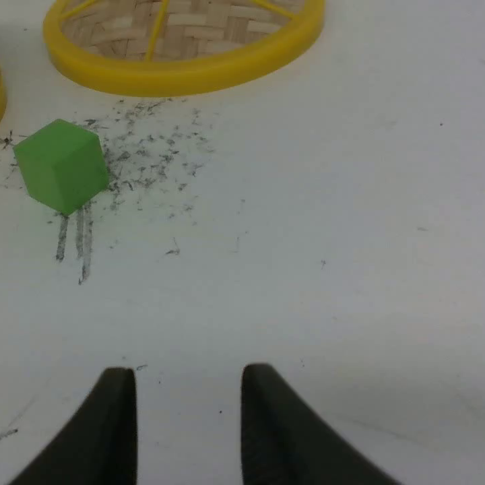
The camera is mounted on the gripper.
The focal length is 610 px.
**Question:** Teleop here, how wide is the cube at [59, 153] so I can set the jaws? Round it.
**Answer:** 5cm

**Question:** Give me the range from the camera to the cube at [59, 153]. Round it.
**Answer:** 32cm

